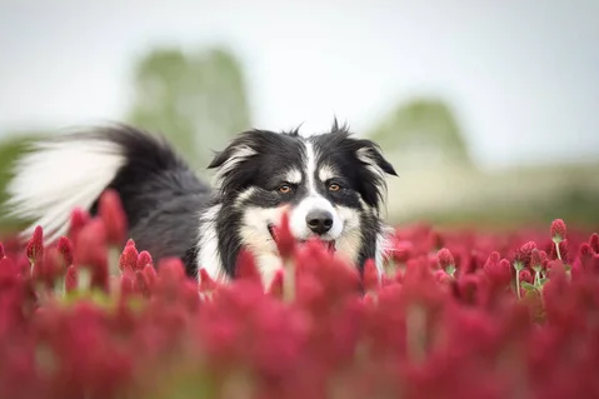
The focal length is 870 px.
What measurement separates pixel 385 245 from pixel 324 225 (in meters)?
1.25

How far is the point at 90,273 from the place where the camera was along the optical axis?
2.51 meters

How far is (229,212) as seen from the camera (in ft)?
19.1

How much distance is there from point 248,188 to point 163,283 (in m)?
3.28

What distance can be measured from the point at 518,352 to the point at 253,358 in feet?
2.33

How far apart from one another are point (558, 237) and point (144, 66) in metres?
28.3

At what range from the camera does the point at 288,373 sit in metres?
1.92

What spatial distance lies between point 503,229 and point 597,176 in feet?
36.9

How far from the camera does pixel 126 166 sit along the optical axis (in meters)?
7.82

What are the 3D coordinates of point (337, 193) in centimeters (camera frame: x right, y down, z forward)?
(25, -4, 570)

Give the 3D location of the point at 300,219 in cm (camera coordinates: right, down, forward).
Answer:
(1, 12, 512)

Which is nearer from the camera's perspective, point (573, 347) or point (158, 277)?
point (573, 347)

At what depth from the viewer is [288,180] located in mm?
5694

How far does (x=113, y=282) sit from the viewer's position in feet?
10.6

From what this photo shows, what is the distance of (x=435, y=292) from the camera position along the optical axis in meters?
2.38

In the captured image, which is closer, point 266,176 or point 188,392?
point 188,392

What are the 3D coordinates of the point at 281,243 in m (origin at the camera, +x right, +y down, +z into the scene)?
(-0.06, 0.15, 2.92)

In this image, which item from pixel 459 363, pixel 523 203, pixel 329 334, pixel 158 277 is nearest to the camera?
pixel 459 363

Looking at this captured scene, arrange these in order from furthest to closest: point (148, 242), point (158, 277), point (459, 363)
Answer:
point (148, 242) → point (158, 277) → point (459, 363)

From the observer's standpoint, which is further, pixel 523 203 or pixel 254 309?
pixel 523 203

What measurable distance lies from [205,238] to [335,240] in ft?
3.63

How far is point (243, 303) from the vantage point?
2.21 meters

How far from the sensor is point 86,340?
183 centimetres
